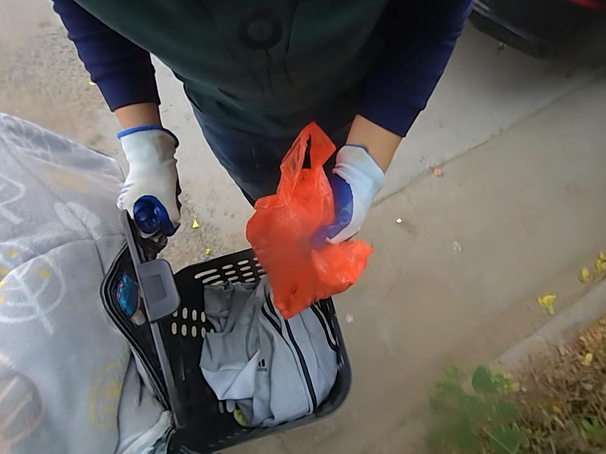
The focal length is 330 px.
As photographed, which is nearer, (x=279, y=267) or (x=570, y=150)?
(x=279, y=267)

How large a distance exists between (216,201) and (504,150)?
1416 millimetres

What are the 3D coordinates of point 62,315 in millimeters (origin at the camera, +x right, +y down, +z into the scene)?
(-269, 99, 374)

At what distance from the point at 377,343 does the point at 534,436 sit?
536 millimetres

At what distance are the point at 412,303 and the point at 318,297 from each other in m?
0.910

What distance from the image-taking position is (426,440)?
1.075m

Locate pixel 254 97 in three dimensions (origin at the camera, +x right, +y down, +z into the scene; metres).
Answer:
(-0.051, -0.137, 0.349)

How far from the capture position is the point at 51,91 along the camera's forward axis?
181.0 cm

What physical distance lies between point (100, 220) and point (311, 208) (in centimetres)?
31.2

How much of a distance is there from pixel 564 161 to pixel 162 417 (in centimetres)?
199.1

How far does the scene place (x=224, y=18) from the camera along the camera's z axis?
0.232 m

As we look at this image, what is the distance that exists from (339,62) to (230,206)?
1.261 metres

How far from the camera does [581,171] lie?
1591 mm

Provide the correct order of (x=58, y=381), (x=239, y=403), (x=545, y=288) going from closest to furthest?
1. (x=58, y=381)
2. (x=239, y=403)
3. (x=545, y=288)

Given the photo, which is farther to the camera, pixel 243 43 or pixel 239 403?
pixel 239 403

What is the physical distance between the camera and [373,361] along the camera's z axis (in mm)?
1260

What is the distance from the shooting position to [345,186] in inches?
17.10

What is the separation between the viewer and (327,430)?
3.886 ft

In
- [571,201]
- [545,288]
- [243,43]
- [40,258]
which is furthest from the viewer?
[571,201]

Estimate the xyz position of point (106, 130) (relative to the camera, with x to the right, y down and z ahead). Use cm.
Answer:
(-99.2, -48.7, 167.9)

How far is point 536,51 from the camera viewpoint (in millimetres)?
1325

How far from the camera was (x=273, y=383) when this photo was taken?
64.0 centimetres

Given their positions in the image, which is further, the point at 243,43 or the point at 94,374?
the point at 94,374
